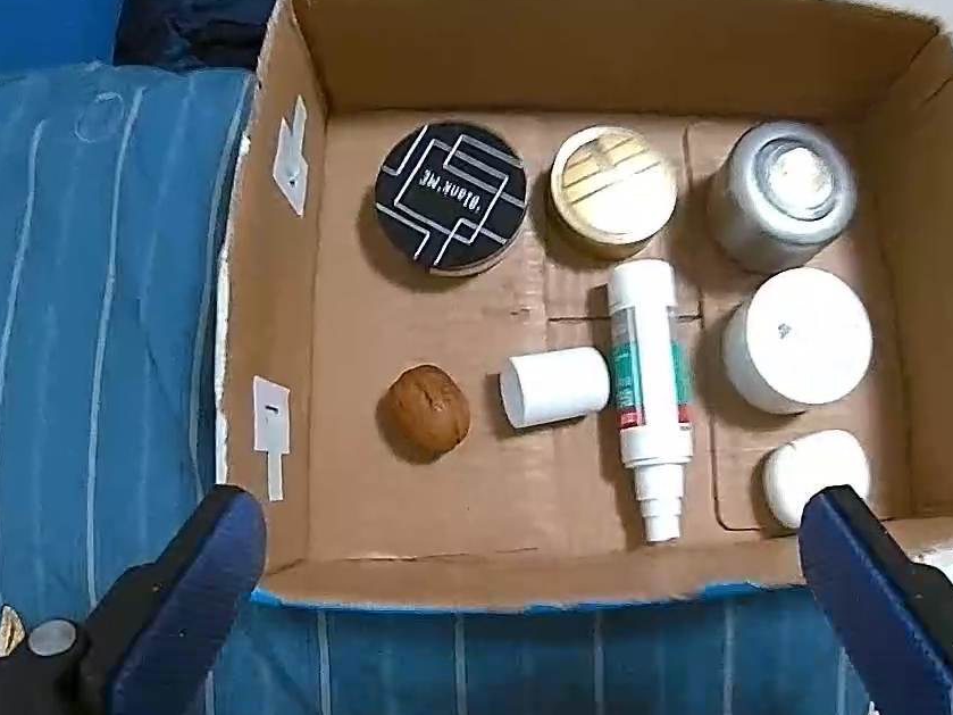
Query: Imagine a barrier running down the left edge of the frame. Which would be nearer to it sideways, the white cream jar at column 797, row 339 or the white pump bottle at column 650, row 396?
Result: the white pump bottle
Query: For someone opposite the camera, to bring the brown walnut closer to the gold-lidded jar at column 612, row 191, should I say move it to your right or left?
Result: left
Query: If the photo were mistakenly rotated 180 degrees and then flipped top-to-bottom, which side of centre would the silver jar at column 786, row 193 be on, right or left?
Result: left
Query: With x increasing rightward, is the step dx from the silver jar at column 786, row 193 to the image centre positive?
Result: no
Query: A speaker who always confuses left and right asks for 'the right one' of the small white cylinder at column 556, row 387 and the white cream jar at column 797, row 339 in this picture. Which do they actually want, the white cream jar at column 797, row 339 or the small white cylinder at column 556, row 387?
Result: the small white cylinder
